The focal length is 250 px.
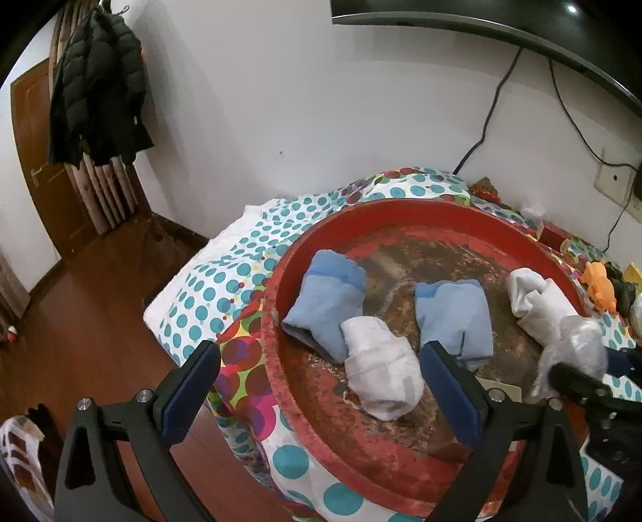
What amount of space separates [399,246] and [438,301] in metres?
0.108

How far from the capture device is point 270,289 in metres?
0.185

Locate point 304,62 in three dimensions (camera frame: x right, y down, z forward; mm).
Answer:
(-34, -469, 404)

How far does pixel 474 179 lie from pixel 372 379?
1.425 feet

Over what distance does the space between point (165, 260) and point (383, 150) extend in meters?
1.443

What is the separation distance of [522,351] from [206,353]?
24.6 cm

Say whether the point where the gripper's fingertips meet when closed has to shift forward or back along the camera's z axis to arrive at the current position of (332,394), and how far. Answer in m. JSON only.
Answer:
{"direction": "forward", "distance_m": 0.029}

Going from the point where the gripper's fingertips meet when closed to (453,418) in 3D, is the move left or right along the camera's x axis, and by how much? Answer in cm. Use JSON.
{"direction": "right", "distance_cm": 4.8}

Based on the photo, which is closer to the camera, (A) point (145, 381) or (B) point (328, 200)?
(B) point (328, 200)

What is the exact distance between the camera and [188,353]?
0.336 m

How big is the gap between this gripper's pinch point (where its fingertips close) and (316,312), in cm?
3.7

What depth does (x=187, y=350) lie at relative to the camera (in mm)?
339

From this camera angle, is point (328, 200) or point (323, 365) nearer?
point (323, 365)

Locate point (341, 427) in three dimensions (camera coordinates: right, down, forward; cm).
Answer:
(1.4, 10.2, 14.1)

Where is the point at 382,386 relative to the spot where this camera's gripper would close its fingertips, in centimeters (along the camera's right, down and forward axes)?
(3.7, 3.2, 0.0)

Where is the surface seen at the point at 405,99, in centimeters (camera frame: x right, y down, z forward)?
(16.1, -32.7, 36.4)

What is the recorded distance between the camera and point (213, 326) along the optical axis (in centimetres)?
36.1

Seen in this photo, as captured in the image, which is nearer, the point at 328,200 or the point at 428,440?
the point at 428,440

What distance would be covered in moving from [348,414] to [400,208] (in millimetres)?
241

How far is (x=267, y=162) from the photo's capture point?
26.34 inches

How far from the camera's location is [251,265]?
40.8 cm

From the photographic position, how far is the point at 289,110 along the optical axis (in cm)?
51.5

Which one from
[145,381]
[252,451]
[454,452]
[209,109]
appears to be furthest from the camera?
[145,381]

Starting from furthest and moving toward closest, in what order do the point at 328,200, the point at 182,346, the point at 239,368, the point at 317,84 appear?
the point at 328,200, the point at 317,84, the point at 182,346, the point at 239,368

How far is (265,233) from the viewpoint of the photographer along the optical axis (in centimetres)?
57.6

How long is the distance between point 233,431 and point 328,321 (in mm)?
216

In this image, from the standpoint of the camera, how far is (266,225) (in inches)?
23.66
